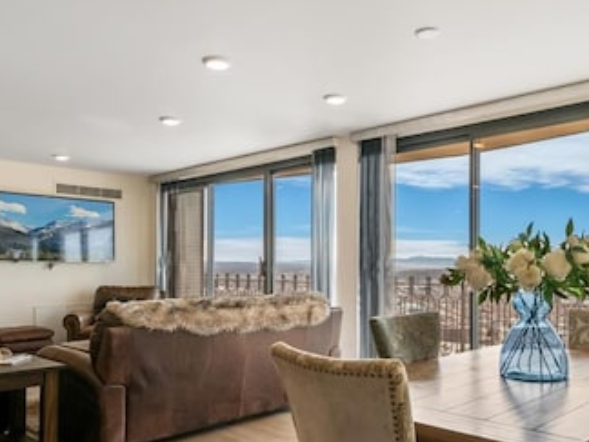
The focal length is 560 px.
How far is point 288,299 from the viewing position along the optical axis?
438cm

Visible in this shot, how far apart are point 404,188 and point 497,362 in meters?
2.96

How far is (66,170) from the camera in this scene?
745 cm

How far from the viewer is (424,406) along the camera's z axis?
68.9 inches

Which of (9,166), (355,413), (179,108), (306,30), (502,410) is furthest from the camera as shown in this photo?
(9,166)

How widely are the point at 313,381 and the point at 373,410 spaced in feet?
0.62

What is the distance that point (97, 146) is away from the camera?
6186 mm

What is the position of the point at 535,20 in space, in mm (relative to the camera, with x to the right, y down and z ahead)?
(1256, -1031, 2911)

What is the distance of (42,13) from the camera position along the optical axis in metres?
2.99

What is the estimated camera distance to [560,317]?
4.93m

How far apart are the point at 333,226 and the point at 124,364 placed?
265cm

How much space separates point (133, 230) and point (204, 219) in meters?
1.26

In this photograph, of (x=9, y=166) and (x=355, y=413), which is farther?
(x=9, y=166)

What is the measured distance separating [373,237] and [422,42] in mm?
2235

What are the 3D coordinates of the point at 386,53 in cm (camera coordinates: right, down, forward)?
(56, -99, 340)

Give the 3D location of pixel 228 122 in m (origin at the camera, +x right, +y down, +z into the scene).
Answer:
(-0.58, -0.86, 5.11)

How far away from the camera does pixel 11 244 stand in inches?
270

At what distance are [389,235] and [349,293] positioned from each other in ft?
2.40

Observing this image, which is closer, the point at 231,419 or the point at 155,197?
the point at 231,419

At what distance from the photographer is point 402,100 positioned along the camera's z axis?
4361 millimetres

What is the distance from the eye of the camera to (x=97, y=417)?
3.47 m

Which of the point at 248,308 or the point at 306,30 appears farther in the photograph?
the point at 248,308

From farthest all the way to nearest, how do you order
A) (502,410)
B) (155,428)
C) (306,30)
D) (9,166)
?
(9,166)
(155,428)
(306,30)
(502,410)
